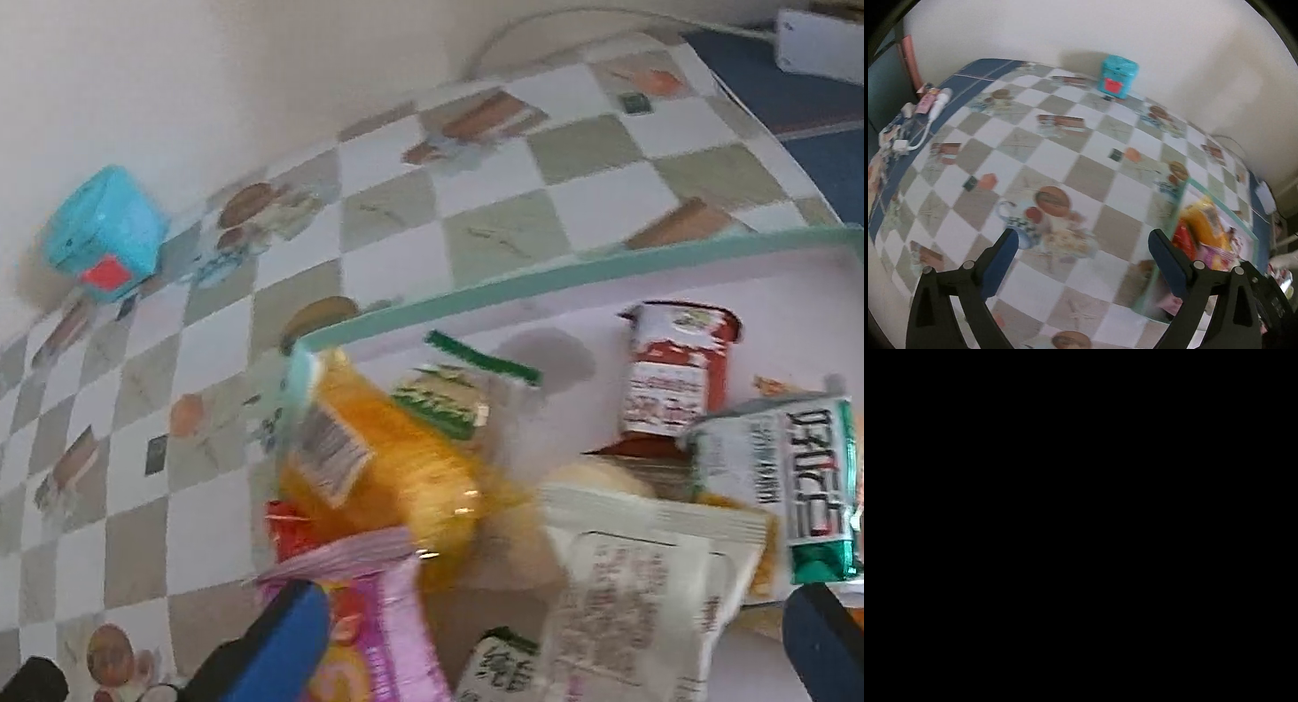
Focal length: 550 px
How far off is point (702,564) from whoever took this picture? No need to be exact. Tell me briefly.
I'd estimate 0.13 metres.
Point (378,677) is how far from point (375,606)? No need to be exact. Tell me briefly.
Straight line: 0.02 metres.
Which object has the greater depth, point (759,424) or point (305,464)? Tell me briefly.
Point (305,464), I'd say.
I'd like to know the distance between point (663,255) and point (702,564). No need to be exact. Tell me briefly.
About 0.15 metres.
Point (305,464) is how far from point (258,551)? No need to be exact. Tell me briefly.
It's about 0.10 metres.
